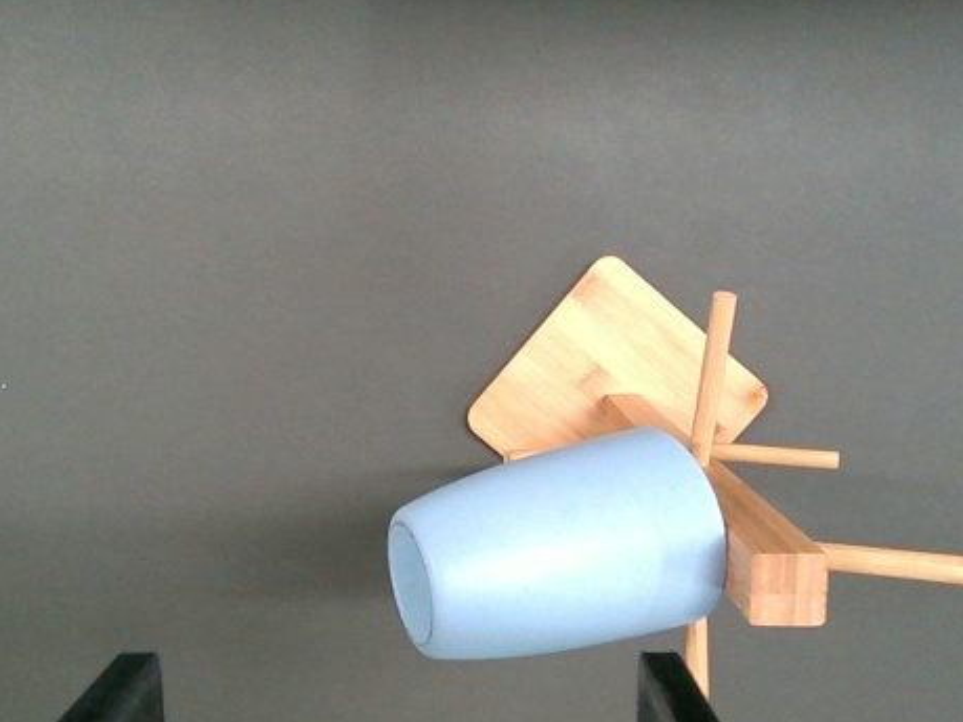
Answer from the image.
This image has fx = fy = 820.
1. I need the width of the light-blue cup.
0.073 meters
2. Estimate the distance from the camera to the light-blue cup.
0.290 meters
